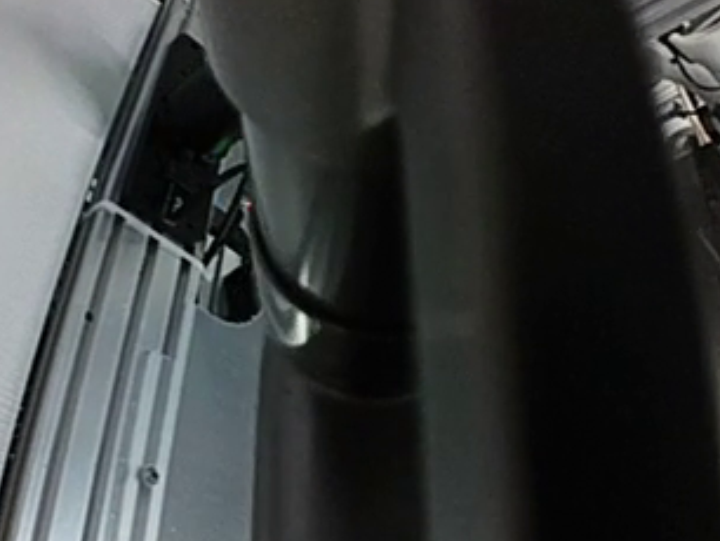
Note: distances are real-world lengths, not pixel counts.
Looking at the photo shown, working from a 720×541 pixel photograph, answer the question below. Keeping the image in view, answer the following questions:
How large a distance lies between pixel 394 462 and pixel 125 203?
1.603 ft

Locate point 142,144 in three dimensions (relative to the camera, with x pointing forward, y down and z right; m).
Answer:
(0.568, -0.092, -0.159)

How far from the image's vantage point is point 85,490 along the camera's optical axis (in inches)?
16.50

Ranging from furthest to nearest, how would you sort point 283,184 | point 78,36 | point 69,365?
point 78,36, point 69,365, point 283,184

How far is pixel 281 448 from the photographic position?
3.37 inches

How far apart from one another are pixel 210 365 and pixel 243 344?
4.2 cm

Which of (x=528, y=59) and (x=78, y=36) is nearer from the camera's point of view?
(x=528, y=59)

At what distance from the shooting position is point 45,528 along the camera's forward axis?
390 mm

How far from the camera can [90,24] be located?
1.962ft

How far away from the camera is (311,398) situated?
8.4 cm

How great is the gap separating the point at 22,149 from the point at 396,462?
48.6 centimetres

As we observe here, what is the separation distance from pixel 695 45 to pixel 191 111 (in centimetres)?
176.9

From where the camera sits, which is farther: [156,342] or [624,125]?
[156,342]

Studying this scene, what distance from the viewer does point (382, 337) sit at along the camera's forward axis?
0.076 meters

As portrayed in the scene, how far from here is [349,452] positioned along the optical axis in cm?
8.1

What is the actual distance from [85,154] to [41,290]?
0.121m

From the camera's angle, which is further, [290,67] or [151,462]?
[151,462]

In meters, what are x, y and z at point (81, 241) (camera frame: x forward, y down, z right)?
(0.505, -0.020, -0.183)

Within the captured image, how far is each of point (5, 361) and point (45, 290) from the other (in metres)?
0.059

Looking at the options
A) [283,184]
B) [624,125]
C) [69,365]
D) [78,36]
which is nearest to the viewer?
[624,125]

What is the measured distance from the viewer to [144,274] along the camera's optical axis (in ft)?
1.725

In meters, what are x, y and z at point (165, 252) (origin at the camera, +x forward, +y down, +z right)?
(0.549, -0.013, -0.136)

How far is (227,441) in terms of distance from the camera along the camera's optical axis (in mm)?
522
